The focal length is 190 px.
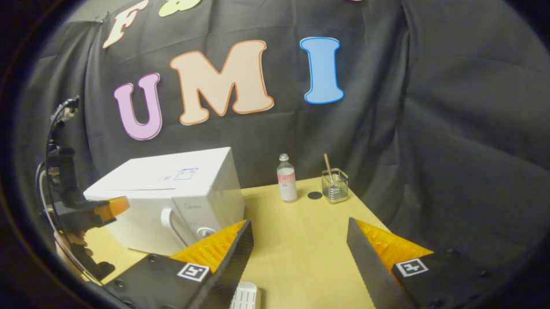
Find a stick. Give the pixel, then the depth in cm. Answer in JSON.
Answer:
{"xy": [327, 164], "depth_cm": 65.5}

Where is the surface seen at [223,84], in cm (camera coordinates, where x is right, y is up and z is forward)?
(-19.4, 28.3, 60.6)

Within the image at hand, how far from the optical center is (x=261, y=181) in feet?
2.529

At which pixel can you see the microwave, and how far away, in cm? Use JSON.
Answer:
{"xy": [168, 196], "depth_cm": 31.5}

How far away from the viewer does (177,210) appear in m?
0.324

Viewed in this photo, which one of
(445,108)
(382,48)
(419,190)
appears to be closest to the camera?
(445,108)

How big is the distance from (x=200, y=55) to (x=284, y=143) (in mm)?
516

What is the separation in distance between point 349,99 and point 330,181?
1.229ft

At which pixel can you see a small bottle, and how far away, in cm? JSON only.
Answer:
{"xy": [286, 178], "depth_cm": 62.4}

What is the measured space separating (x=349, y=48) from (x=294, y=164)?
0.592 metres

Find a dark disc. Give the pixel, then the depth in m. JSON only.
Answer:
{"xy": [314, 196], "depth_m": 0.667}

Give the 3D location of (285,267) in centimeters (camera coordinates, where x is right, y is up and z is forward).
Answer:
(1.6, -31.9, 37.5)

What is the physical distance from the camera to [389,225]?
0.848 meters

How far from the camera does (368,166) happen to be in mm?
801

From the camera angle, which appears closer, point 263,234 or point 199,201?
point 199,201

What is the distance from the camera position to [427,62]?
456mm

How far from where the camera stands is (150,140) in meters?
0.659

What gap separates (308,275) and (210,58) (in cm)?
81.9

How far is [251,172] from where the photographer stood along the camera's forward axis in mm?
749

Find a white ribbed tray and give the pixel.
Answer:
[243,306]

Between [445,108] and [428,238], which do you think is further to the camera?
[428,238]

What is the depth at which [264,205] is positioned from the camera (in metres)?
0.655
